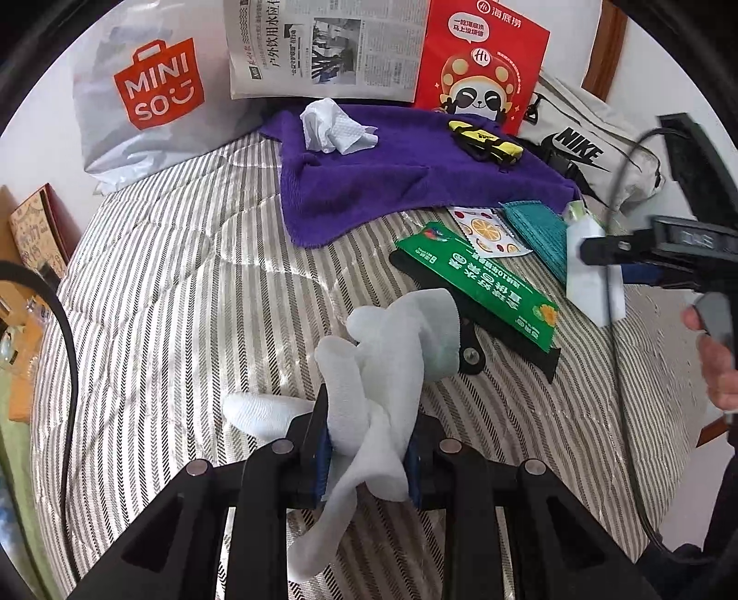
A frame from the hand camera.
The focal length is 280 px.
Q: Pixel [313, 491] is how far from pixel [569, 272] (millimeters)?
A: The 3D distance between pixel [569, 272] and pixel [313, 491] comes to 221 millimetres.
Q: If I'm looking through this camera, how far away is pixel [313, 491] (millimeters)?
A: The distance between the camera and pixel [313, 491] comes out to 62 millimetres.
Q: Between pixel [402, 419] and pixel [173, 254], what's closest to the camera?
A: Of pixel [173, 254] and pixel [402, 419], the one nearer the lens is pixel [402, 419].
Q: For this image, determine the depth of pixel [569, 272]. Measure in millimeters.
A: The distance between the lens and pixel [569, 272] is 175 millimetres.
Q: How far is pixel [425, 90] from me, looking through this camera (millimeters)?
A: The distance between the lens and pixel [425, 90] is 311 millimetres.
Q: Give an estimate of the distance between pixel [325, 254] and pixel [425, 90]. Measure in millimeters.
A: The distance separating pixel [325, 254] and pixel [425, 90] is roughly 344 millimetres.
